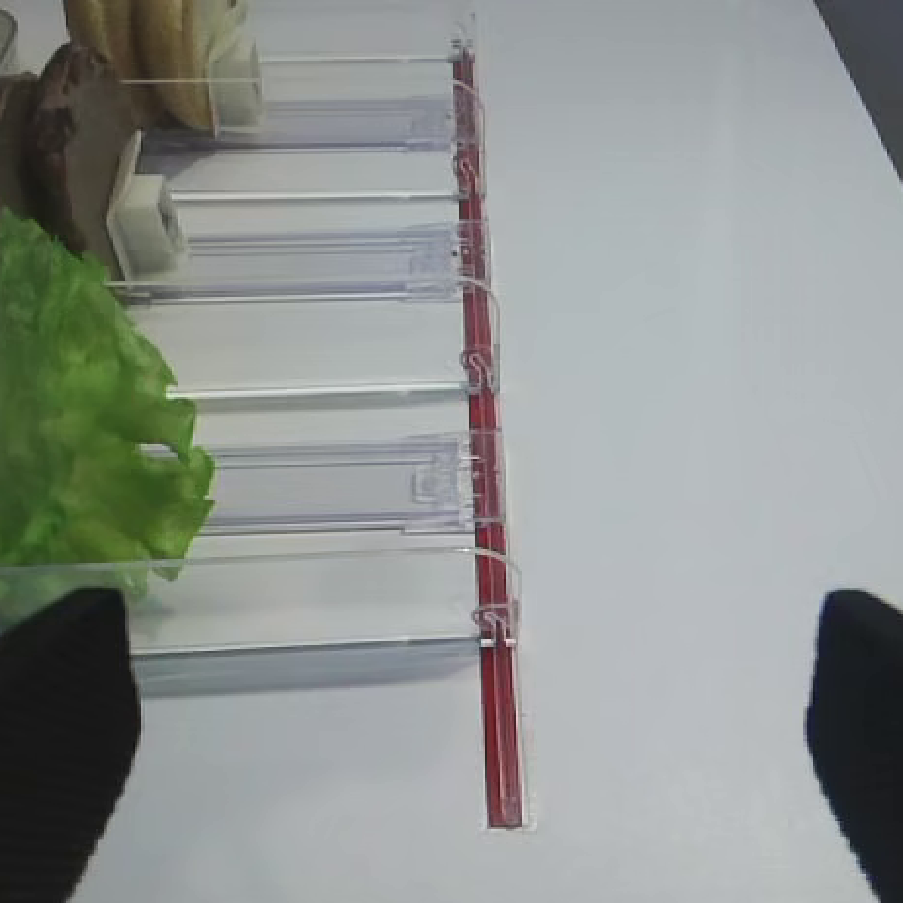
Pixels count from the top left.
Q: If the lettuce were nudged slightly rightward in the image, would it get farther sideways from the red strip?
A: No.
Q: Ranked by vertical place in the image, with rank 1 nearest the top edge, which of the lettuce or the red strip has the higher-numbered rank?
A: The red strip.
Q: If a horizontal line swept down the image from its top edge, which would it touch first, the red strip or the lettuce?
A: The lettuce.
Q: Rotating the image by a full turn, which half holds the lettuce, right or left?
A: Left.
